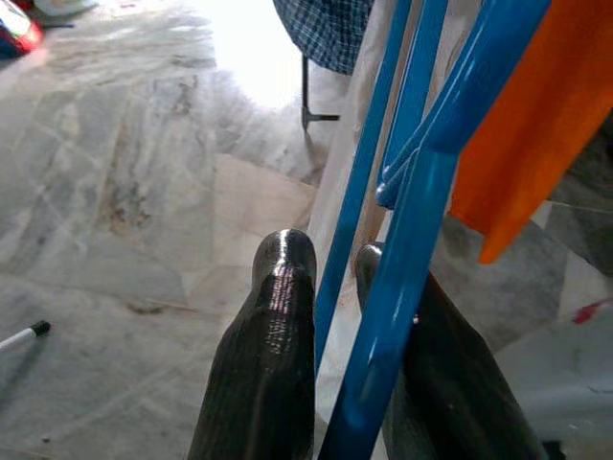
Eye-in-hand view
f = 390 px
- Tell which is farther away: the spot at pixel (449, 89) or the spot at pixel (224, 221).
A. the spot at pixel (224, 221) B. the spot at pixel (449, 89)
- A.
- depth of the spot at pixel (198, 177) relative to the blue bars seen at (402, 241), how much more
A. 19.0 in B. 9.1 in C. 83.2 in D. 39.8 in
- D.
- Looking at this photo, would you say the spot at pixel (197, 318) is nearer to the camera than the spot at pixel (230, 98)?
A. Yes B. No
- A.
